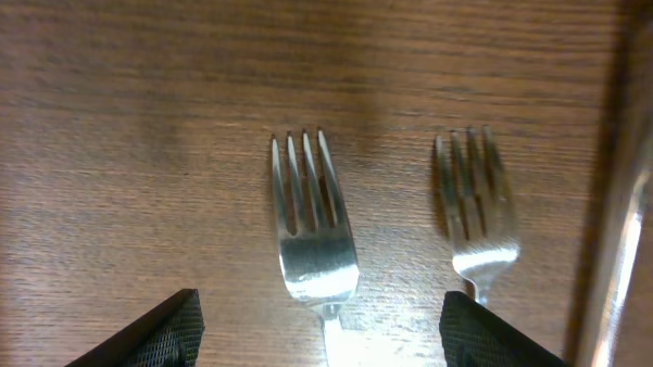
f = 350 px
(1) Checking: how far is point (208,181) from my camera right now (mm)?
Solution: around 129 mm
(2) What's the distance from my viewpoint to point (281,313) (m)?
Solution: around 0.145 m
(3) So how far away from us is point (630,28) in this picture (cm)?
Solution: around 12.3 cm
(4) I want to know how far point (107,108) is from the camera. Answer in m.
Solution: around 0.119 m
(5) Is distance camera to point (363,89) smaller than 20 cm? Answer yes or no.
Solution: yes
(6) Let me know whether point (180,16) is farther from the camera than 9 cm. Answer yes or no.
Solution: yes
